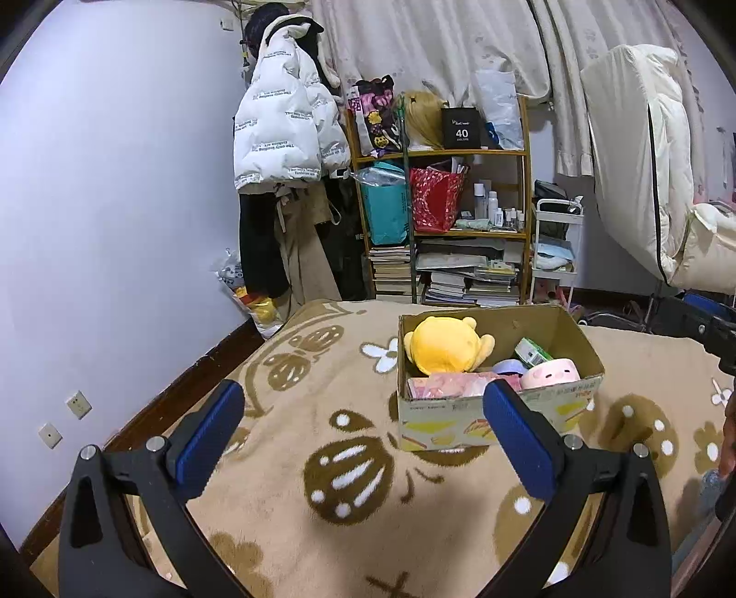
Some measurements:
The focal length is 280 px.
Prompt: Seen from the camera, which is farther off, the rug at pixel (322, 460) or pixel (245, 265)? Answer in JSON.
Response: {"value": "pixel (245, 265)"}

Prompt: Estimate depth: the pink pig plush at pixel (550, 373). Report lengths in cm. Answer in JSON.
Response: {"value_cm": 26.4}

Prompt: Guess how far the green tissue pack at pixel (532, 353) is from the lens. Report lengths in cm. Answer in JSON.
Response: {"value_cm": 32.0}

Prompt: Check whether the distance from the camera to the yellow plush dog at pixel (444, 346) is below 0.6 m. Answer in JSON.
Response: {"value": true}

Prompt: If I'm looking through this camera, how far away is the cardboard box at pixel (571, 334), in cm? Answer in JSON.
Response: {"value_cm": 30.9}

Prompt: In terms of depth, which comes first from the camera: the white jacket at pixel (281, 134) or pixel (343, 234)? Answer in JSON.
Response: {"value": "white jacket at pixel (281, 134)"}

